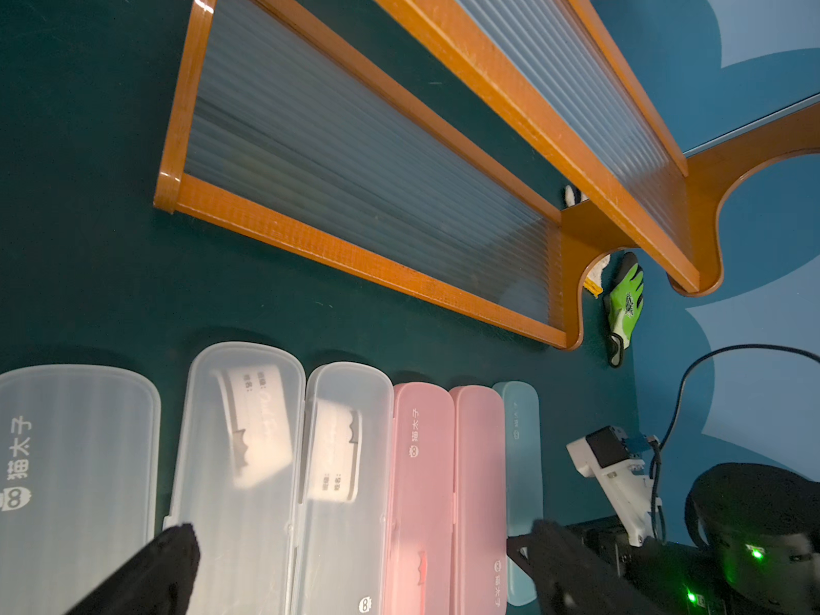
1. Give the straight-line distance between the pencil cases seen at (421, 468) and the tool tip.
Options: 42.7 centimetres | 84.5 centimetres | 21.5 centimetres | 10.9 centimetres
21.5 centimetres
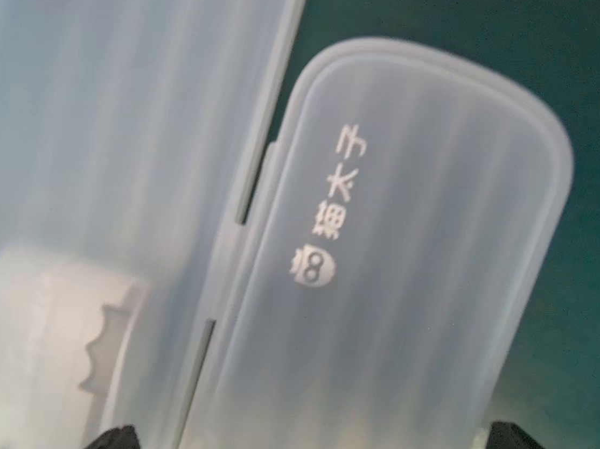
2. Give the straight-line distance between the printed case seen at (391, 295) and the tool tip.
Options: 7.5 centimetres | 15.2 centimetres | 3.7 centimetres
3.7 centimetres
